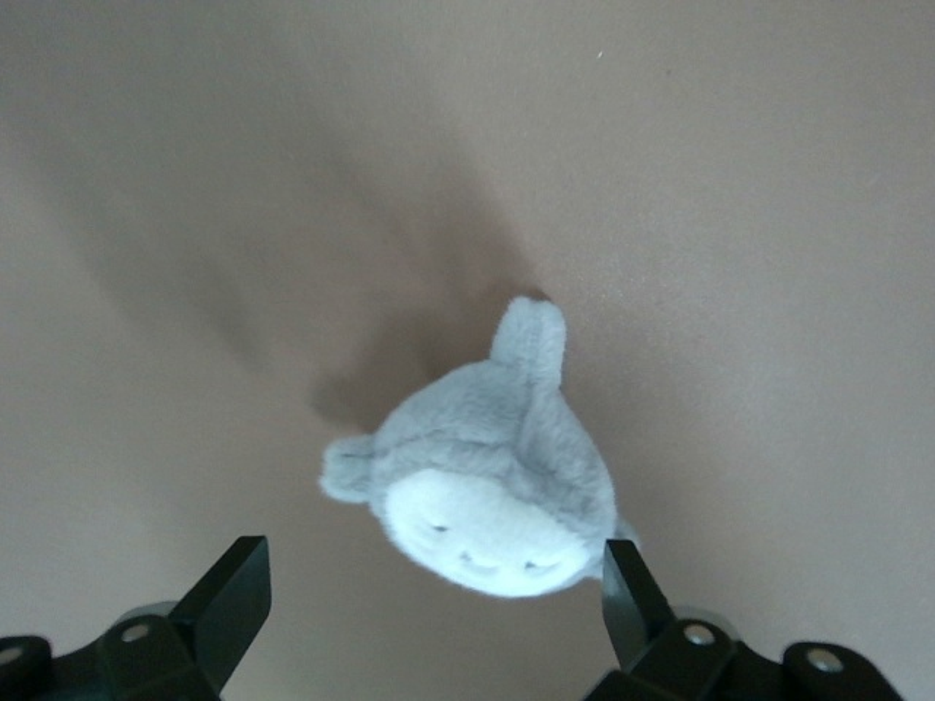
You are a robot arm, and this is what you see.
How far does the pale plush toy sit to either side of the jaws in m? right by 0.014 metres
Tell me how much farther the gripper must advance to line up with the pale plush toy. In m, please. 0.005 metres
